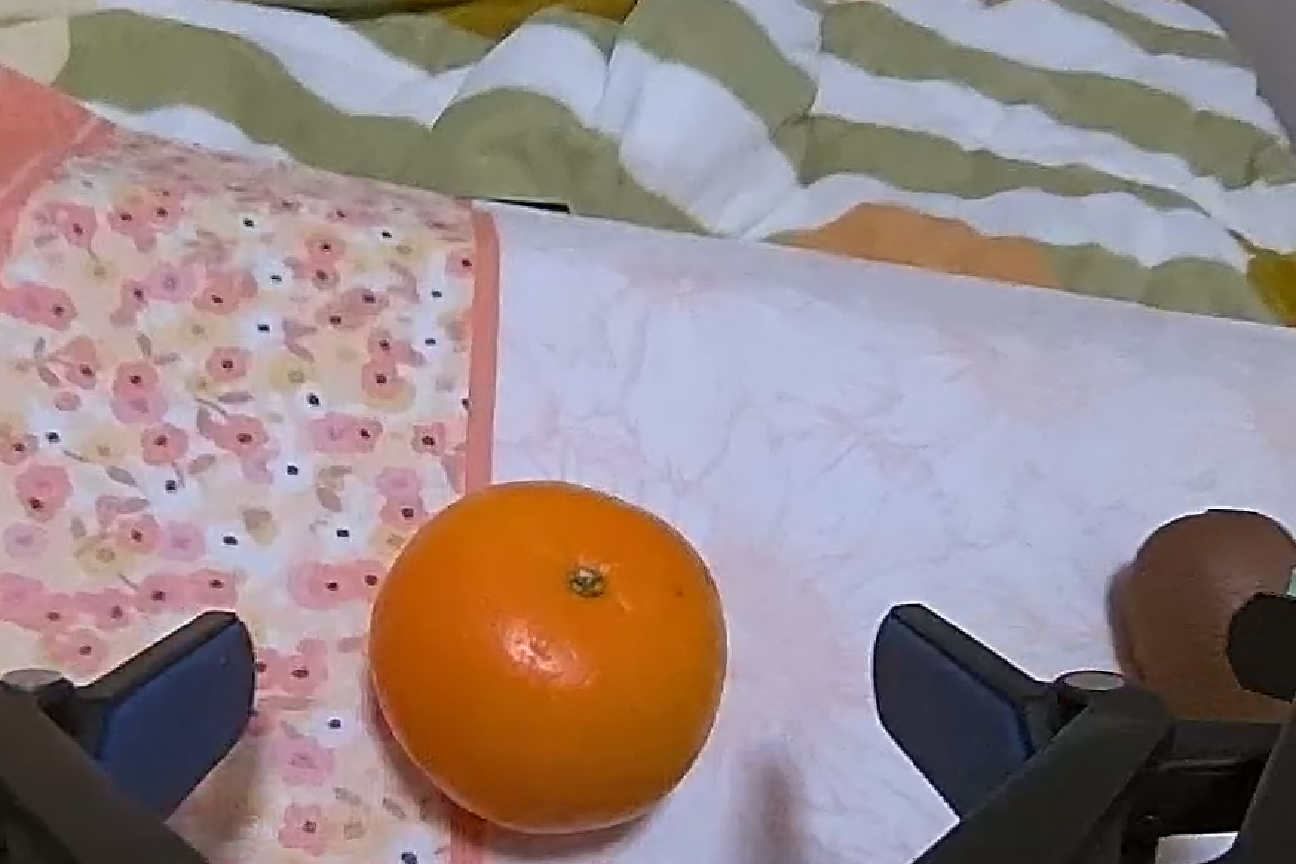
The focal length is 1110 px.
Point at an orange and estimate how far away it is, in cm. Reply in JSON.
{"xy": [547, 655], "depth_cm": 15.7}
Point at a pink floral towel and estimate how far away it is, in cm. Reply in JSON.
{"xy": [213, 351], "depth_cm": 21.9}
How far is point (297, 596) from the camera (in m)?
0.195
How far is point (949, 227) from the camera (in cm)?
56.6
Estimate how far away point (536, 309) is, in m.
0.248
